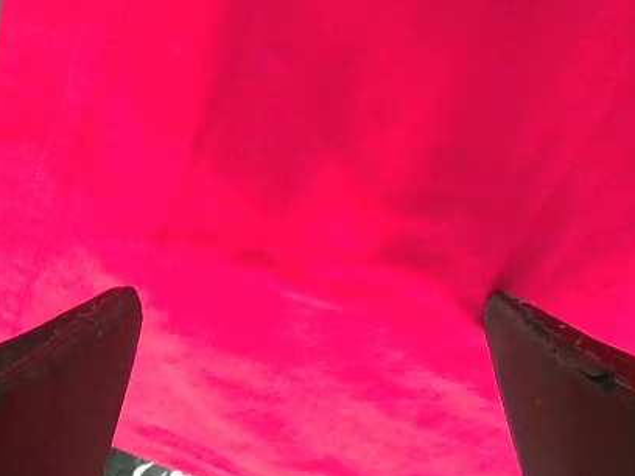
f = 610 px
Is the surface at <139, 465> less than 42 centimetres away from where the picture was taken?
yes
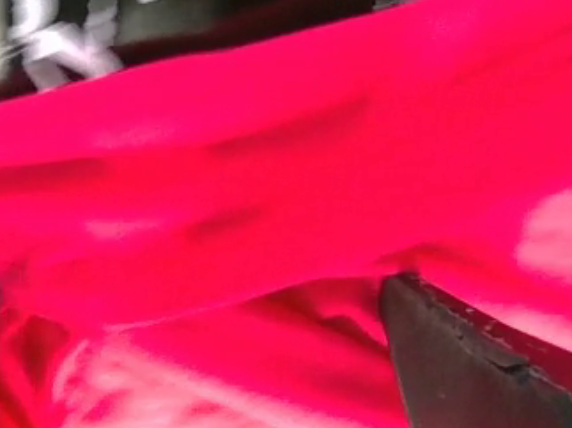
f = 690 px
Is the surface at <369, 48> less than 21 centimetres away from where the picture was taken?
yes
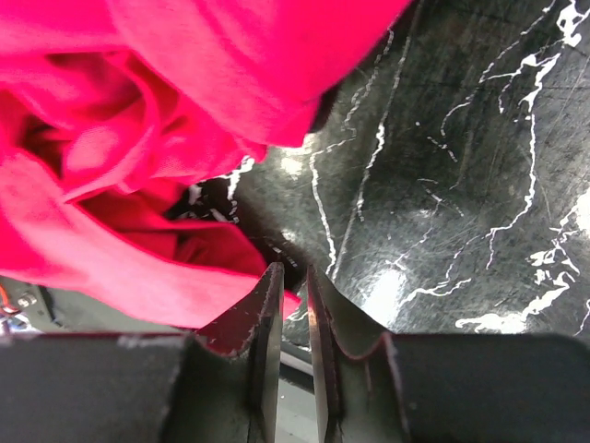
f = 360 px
Is the surface at <195, 280> less than 39 centimetres away from where the picture was taken?
yes
